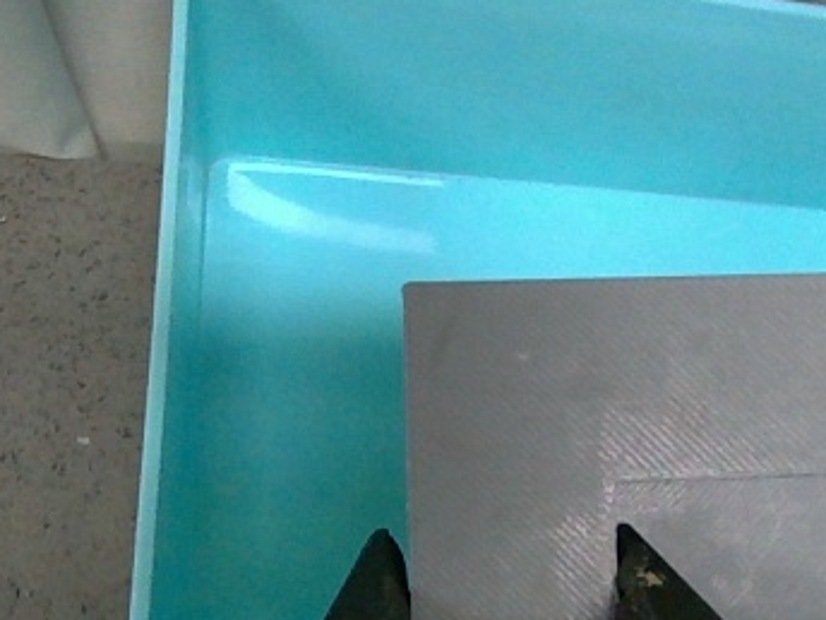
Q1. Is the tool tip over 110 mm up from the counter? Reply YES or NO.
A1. YES

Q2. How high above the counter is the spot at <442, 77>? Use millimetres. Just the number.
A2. 60

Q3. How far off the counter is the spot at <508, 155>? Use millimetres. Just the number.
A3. 21

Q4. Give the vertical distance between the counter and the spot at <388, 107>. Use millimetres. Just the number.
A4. 42

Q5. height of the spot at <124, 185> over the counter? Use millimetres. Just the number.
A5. 0

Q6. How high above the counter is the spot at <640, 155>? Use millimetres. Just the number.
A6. 28

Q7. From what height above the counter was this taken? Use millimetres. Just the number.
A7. 305

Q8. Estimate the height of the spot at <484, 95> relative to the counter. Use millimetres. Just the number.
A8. 54

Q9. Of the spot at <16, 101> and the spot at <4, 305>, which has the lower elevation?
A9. spot at <4, 305>

